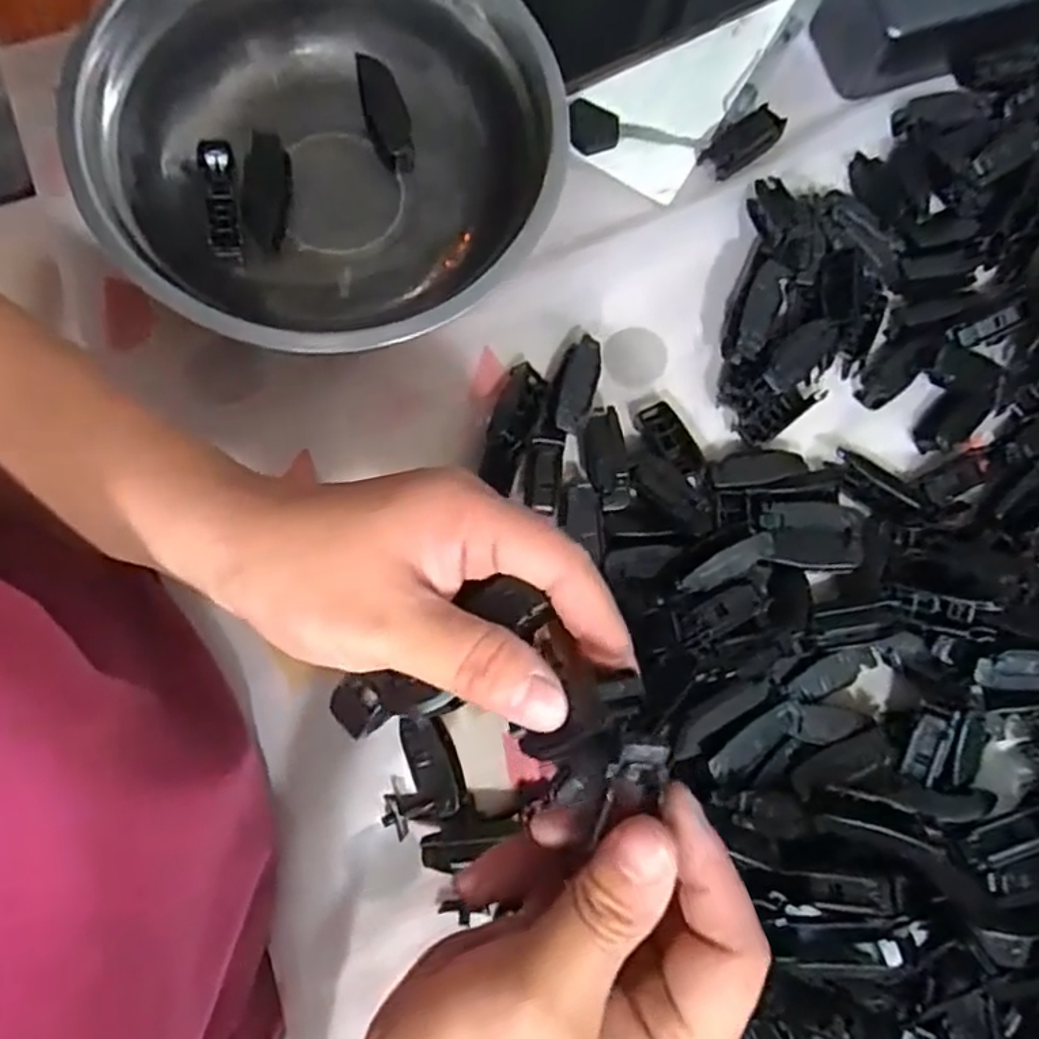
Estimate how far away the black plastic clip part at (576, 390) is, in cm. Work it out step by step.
Endpoints: (589, 335), (561, 432)
True size ≈ 4.8 cm
Size in pixels = √((589 - 561)² + (432 - 335)²) = 101 px
Focal length ≈ 780 px
Depth = focal length · true size / size in pixels = 780 · 4.8 / 101 = 37.1 cm
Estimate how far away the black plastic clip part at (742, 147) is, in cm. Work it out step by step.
Endpoints: (699, 165), (773, 112)
True size ≈ 4.6 cm
Size in pixels = √((773 - 699)² + (165 - 112)²) = 91 px
Depth = focal length · true size / size in pixels = 780 · 4.6 / 91 = 39.4 cm
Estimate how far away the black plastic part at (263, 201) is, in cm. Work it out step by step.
Endpoints: (274, 133), (262, 252)
True size ≈ 5.7 cm
Size in pixels = √((274 - 262)² + (252 - 133)²) = 120 px
Depth = focal length · true size / size in pixels = 780 · 5.7 / 120 = 37.0 cm
